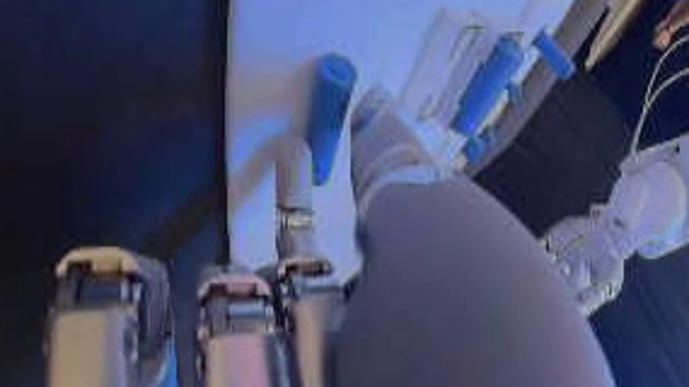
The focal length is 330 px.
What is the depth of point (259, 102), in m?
0.110
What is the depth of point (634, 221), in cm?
30.0
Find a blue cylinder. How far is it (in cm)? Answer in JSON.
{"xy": [489, 83], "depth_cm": 18.5}
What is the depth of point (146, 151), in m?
0.089
